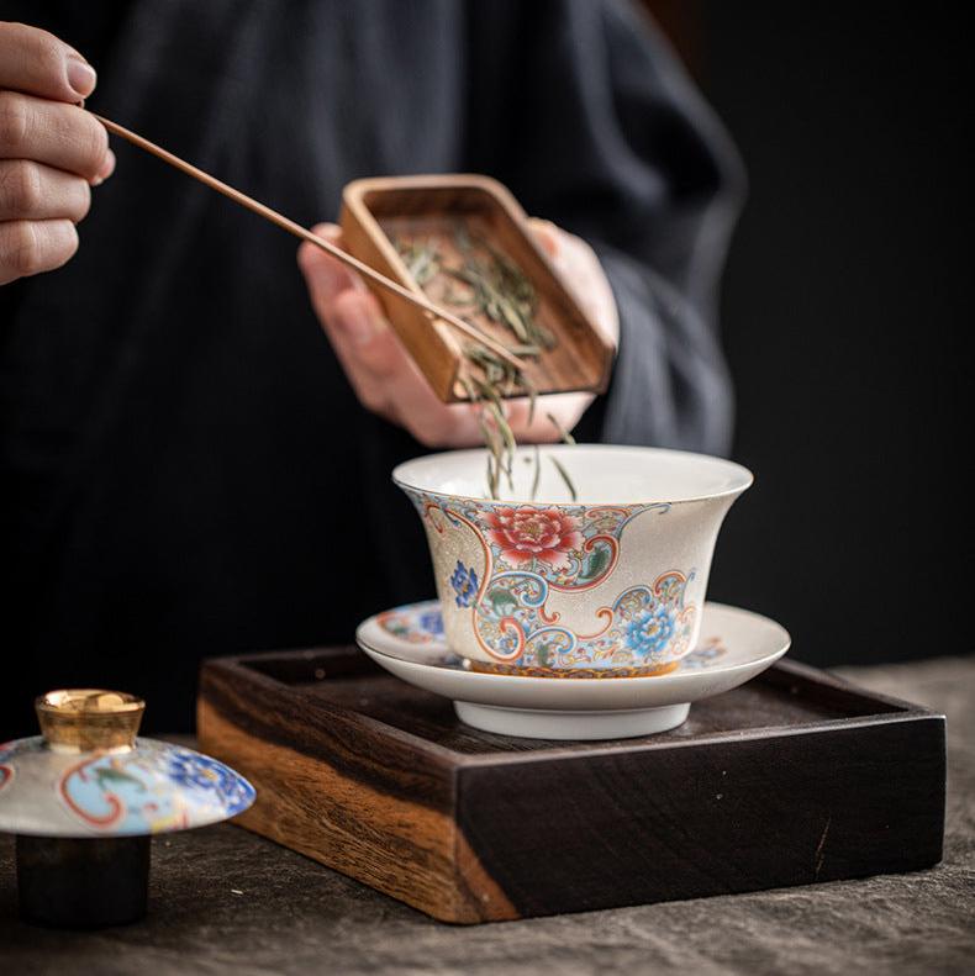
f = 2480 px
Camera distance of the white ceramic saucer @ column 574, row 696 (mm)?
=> 657 millimeters
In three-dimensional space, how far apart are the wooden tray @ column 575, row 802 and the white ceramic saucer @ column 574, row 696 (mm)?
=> 29 millimeters
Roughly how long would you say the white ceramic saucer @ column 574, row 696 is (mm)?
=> 114 millimeters
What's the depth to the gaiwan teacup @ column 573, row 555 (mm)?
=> 670 millimeters
